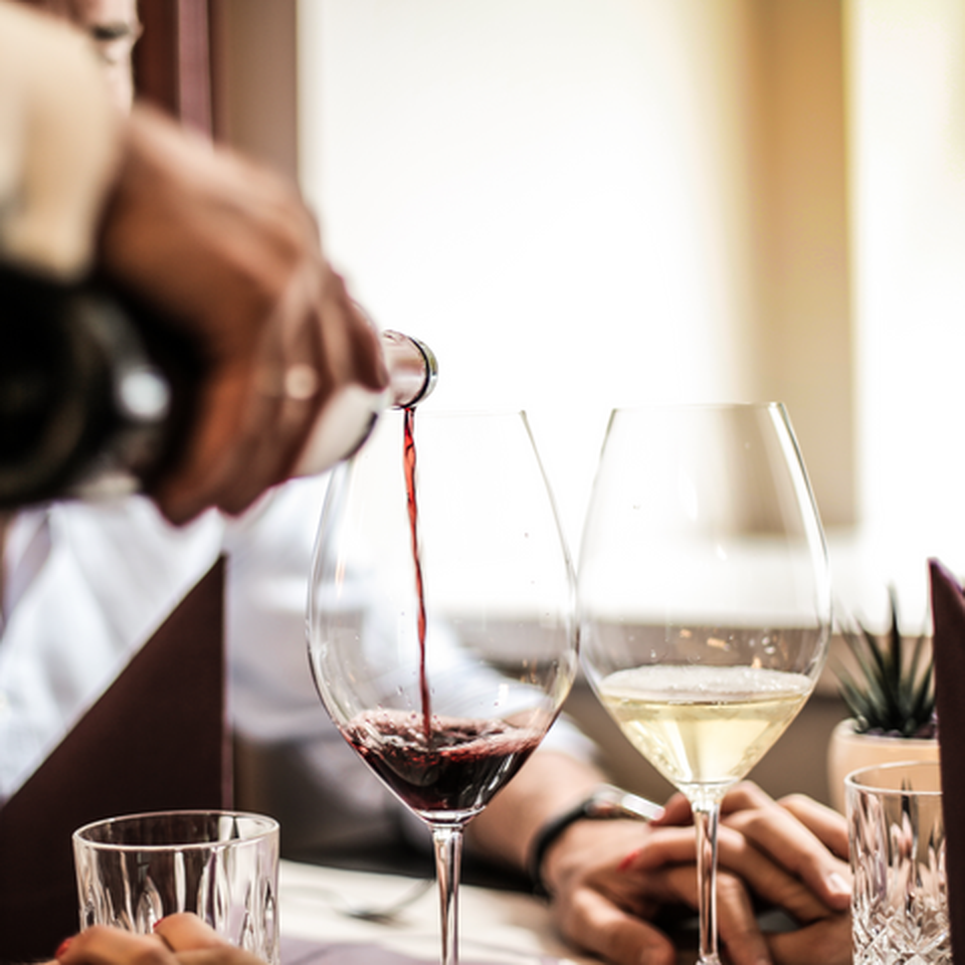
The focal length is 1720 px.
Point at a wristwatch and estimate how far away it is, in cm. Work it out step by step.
Position in the image: (588, 811)
Endpoints: (527, 861), (636, 795)
Span in the image = sqrt((636 - 527)**2 + (861 - 795)**2) = 127 px
Real span ~ 7.2 cm
Distance = focal length * real span / span in the image = 1720 * 7.2 / 127 = 97.5 cm
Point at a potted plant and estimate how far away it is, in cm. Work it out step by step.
Position in the image: (883, 704)
Endpoints: (843, 811), (893, 592)
Span in the image = sqrt((893 - 843)**2 + (811 - 592)**2) = 225 px
Real span ~ 12.9 cm
Distance = focal length * real span / span in the image = 1720 * 12.9 / 225 = 98.6 cm
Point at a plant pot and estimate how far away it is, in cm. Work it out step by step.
Position in the image: (869, 754)
Endpoints: (829, 764), (935, 738)
Span in the image = sqrt((935 - 829)**2 + (764 - 738)**2) = 109 px
Real span ~ 6.2 cm
Distance = focal length * real span / span in the image = 1720 * 6.2 / 109 = 97.8 cm
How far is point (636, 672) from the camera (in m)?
0.80
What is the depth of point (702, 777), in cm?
78.8
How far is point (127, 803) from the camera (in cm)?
83.0
